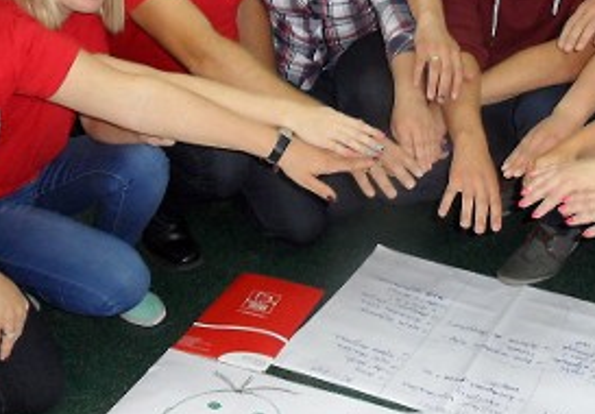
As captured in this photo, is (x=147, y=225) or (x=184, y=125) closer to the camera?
(x=184, y=125)

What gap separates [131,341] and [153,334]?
47mm

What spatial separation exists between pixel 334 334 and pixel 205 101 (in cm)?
54

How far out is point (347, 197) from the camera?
2299mm

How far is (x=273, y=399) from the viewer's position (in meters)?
1.76

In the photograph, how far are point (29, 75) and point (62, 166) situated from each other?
0.41 m

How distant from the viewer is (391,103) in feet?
7.51

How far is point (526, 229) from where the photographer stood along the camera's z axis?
236cm

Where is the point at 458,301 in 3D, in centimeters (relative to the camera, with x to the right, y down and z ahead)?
(35, 21, 203)

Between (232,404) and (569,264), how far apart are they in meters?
0.93

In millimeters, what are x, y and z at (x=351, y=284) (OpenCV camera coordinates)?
(124, 173, 2102)

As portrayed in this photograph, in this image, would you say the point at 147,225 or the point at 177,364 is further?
the point at 147,225

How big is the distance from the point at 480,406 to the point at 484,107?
811 millimetres

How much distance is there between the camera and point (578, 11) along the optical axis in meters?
2.04

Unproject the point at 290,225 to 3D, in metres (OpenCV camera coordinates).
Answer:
(-0.01, 0.04, 2.27)

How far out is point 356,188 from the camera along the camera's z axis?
230 cm

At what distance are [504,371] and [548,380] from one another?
9cm

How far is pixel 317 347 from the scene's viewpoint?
1.90 metres

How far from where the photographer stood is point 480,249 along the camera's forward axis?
7.58 ft

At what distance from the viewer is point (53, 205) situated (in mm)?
2172

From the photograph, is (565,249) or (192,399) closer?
(192,399)
